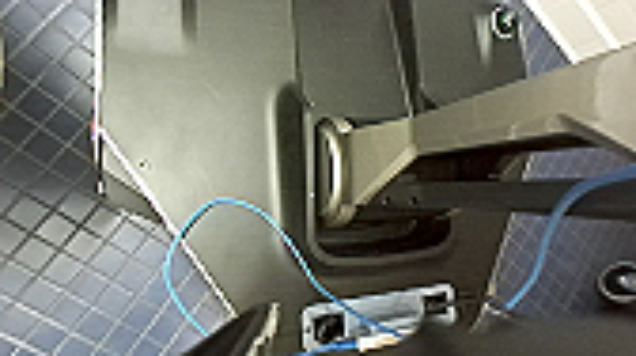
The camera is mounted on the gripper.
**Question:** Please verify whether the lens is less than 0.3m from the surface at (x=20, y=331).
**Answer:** No.

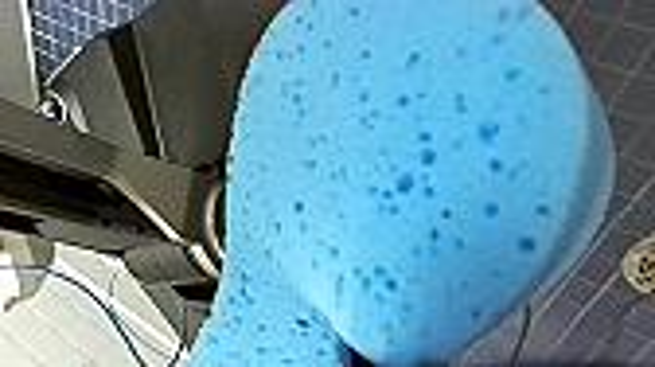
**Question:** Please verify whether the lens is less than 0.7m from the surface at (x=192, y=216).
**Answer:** Yes.

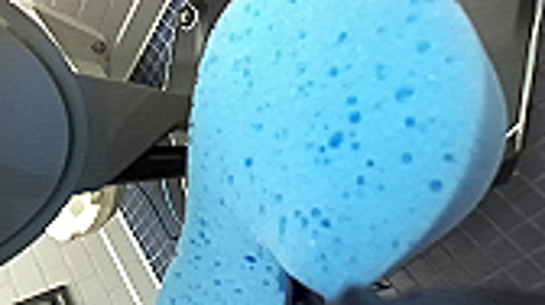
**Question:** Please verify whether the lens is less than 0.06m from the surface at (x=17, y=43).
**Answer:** No.

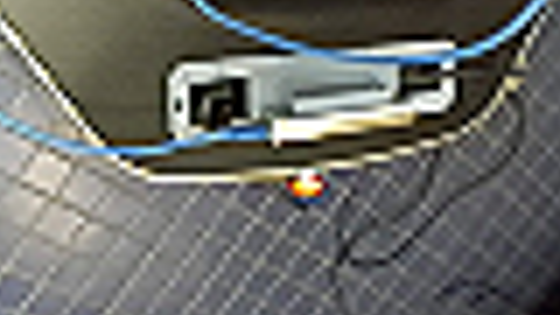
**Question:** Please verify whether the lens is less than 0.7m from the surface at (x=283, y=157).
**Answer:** Yes.

